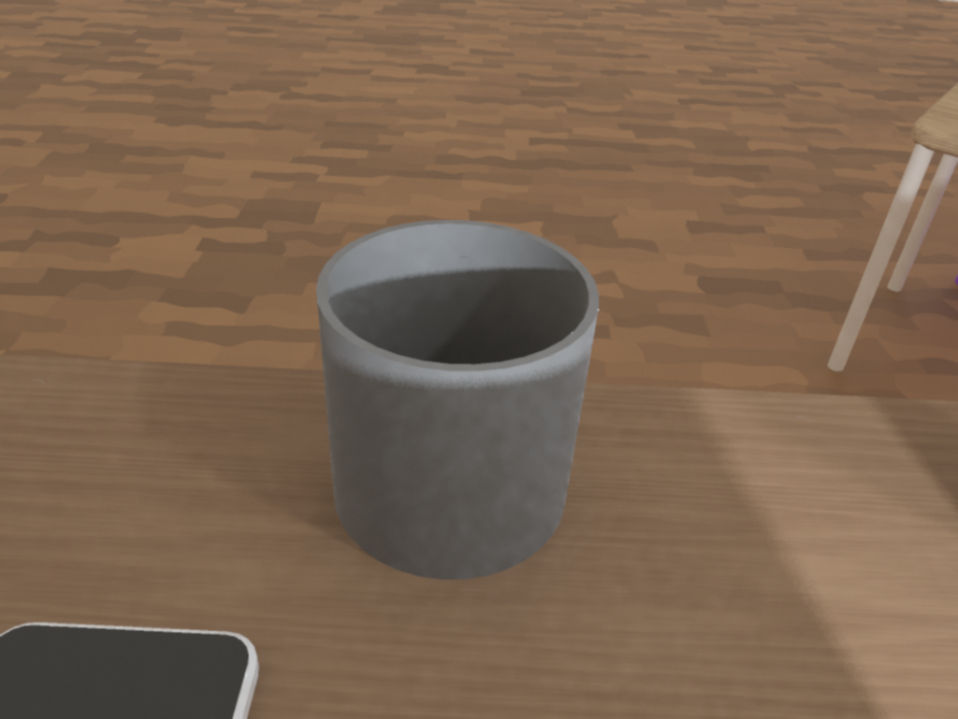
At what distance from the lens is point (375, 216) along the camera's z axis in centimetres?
185.9

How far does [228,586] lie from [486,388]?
11.4 centimetres

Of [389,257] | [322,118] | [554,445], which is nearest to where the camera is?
[554,445]

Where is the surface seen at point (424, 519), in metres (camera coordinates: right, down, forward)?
(-0.017, 0.050, 0.245)

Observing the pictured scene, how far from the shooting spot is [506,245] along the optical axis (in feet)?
0.908

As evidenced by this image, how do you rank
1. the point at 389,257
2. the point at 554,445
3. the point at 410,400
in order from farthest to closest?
the point at 389,257 > the point at 554,445 > the point at 410,400

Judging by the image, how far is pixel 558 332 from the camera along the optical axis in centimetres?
27.7

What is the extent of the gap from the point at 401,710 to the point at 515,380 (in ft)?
0.328

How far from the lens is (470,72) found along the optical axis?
2755mm

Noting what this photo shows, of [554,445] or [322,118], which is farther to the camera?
[322,118]

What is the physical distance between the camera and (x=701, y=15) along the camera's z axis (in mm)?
3584

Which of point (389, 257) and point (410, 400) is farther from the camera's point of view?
point (389, 257)

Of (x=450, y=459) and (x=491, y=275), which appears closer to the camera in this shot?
(x=450, y=459)

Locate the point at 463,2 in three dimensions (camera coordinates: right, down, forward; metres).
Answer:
(-0.069, -1.605, 3.551)

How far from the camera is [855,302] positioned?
54.47 inches

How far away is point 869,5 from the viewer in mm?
3931

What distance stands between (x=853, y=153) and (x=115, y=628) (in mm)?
2527

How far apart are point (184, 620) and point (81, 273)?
154.8 cm

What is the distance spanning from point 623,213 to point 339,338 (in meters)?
1.796

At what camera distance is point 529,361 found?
0.702 feet

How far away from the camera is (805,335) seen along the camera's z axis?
155.2 centimetres

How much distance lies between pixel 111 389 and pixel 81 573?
0.313 feet

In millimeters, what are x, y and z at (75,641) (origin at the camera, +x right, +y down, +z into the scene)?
(-117, 81, 228)
